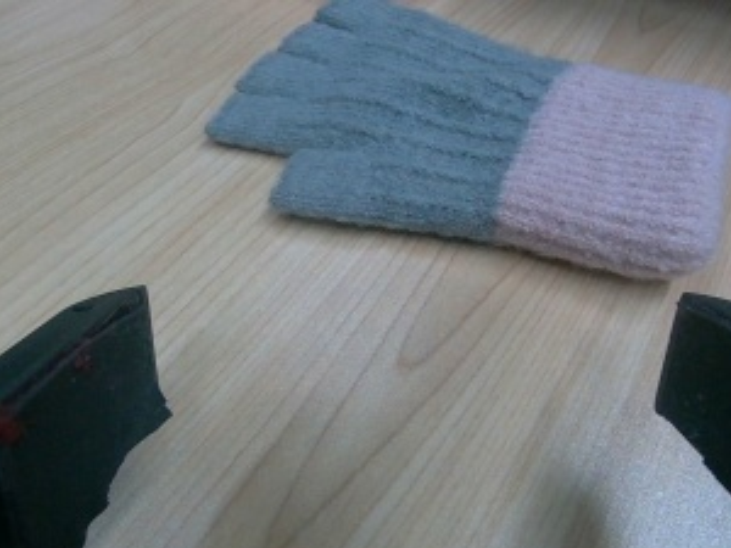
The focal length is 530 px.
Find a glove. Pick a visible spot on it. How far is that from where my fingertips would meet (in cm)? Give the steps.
Where the fingertips would meet: pixel (403, 327), depth ~ 11.4 cm
Glove: pixel (454, 137), depth ~ 15.9 cm
Ahead = object depth - fingertip depth = 15.9 - 11.4 = 4.5 cm
Right of the fingertips ~ 1.9 cm
Down from the fingertips ~ -5.4 cm
Distance = sqrt(ahead**2 + right**2 + down**2) = sqrt(4.5**2 + 1.9**2 + (-5.4)**2) = 7.3 cm
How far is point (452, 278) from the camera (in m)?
0.14
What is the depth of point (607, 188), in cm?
13.6
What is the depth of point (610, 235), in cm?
13.0
